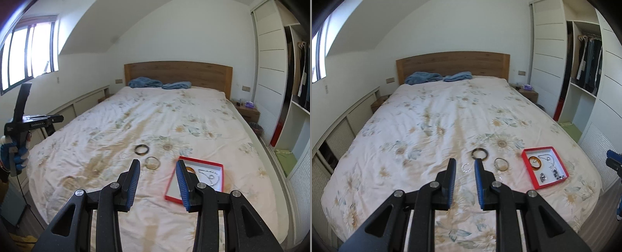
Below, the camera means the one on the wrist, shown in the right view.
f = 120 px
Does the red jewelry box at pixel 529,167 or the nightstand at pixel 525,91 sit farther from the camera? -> The nightstand is deeper.
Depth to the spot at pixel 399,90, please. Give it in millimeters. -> Around 1326 millimeters.
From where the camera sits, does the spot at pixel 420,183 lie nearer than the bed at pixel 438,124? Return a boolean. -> true
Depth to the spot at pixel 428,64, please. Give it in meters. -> The spot at pixel 428,64 sits about 1.568 meters away.
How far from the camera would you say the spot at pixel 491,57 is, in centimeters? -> 163.5 centimeters from the camera.
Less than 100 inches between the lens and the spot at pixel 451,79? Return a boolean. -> true
